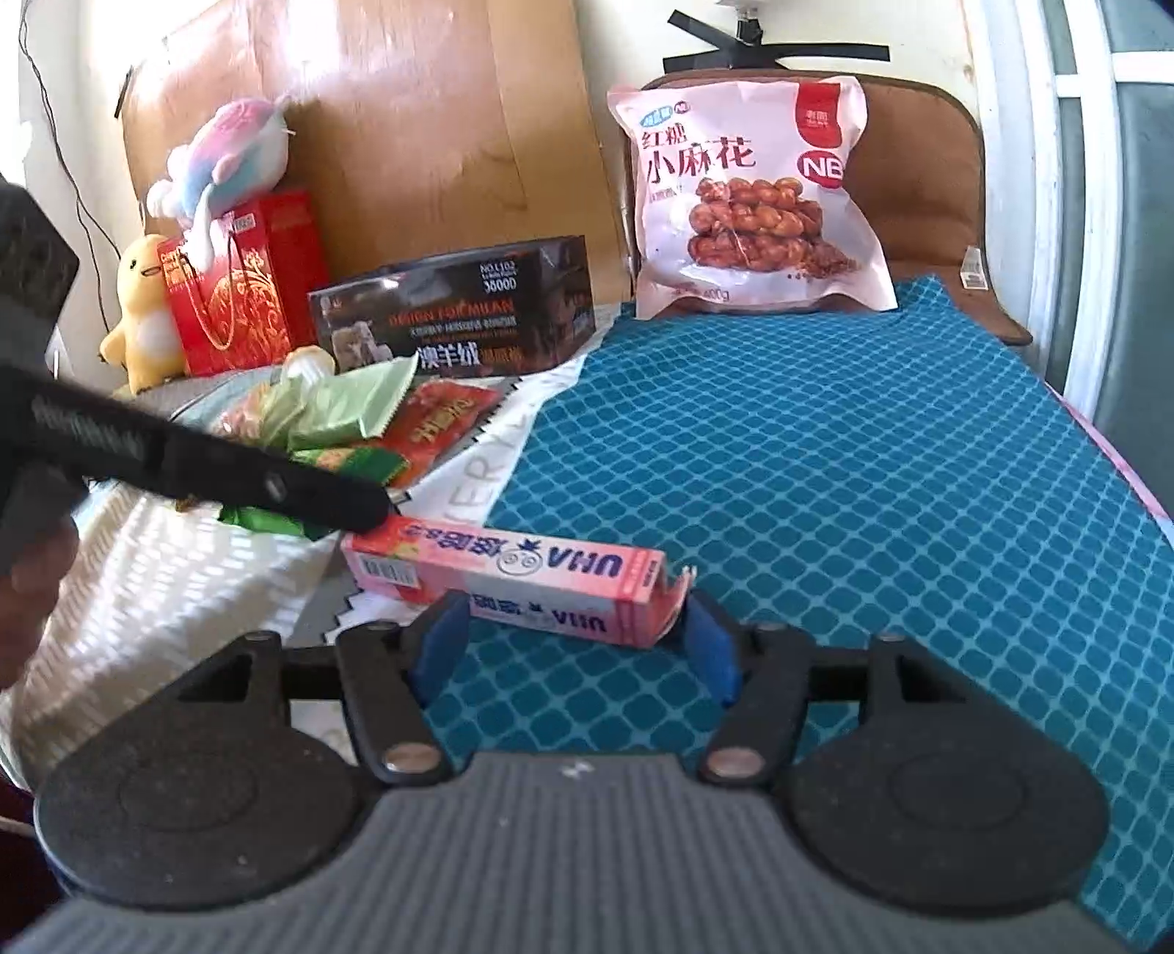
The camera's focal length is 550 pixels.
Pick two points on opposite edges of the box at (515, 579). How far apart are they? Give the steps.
Actual size: about 2.6 cm
Edges: (509, 623), (523, 533)
Size in pixels = sqrt((523 - 509)^2 + (623 - 533)^2) = 91 px
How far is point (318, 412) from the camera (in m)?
0.299
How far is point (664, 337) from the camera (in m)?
0.359
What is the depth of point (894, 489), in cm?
18.9
